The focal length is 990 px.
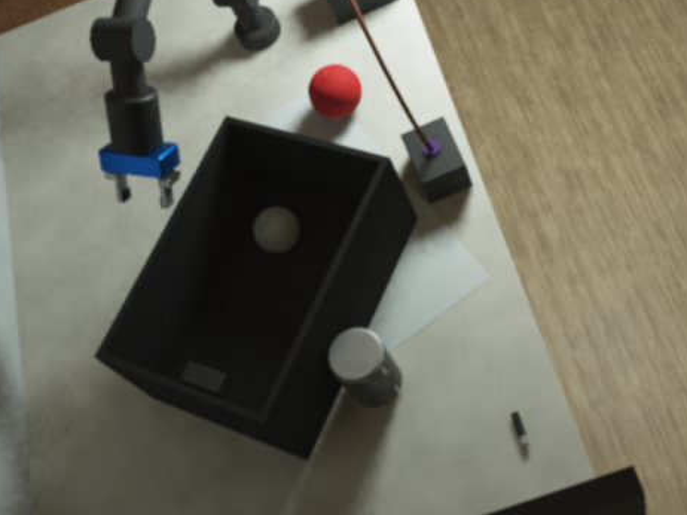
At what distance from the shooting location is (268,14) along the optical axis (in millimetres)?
1645

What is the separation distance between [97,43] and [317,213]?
0.406 meters

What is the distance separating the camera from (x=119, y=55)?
4.129 ft

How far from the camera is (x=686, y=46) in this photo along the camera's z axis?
244.7 centimetres

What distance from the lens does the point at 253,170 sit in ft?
4.865

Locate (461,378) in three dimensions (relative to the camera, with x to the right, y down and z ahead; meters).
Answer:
(0.157, 0.161, 1.308)

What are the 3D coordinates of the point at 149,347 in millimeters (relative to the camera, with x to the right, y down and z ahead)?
(-266, 123, 1369)

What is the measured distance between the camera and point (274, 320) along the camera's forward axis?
142.4 centimetres

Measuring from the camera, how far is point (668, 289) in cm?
218.6

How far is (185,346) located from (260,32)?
1.770ft

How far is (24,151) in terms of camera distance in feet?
5.616

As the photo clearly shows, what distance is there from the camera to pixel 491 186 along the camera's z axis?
95.62 inches

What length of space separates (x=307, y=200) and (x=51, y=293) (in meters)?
0.430

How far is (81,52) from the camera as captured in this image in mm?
1778

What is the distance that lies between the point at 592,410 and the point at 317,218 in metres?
0.942

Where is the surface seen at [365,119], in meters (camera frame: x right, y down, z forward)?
(0.034, -0.213, 1.539)
